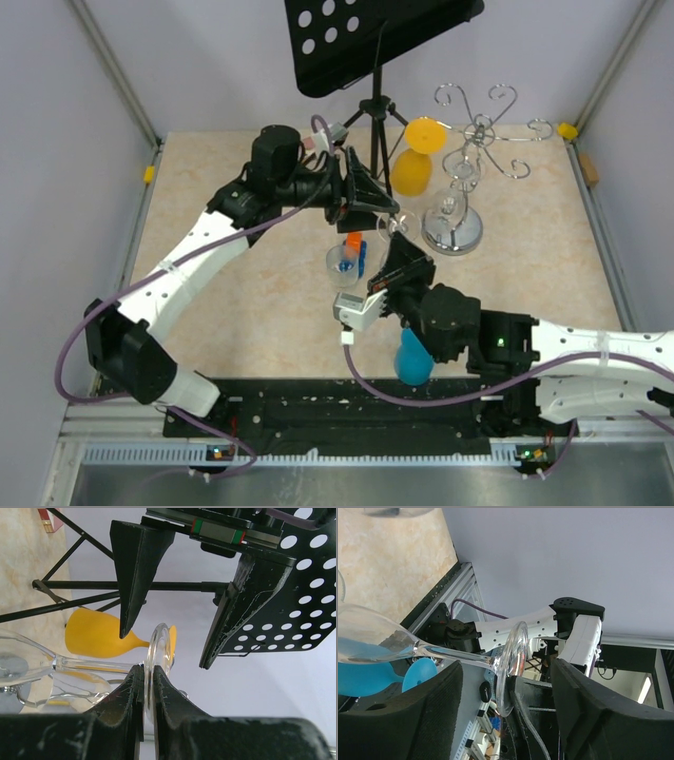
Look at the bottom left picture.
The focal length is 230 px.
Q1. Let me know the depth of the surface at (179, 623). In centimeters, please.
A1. 73.6 centimeters

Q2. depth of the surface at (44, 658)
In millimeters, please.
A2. 177 millimeters

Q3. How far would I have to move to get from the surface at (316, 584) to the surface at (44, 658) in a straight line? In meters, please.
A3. 0.464 meters

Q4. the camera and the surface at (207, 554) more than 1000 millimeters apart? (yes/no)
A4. no

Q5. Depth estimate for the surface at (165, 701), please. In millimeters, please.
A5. 84 millimeters

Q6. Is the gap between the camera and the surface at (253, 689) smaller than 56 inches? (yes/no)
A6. yes

